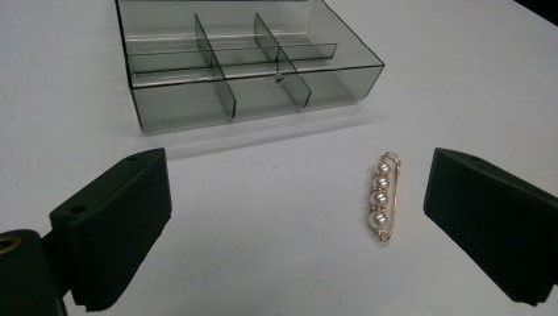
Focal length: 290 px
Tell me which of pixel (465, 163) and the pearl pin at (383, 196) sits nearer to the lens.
pixel (465, 163)
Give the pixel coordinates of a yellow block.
This photo doesn't show any yellow block.
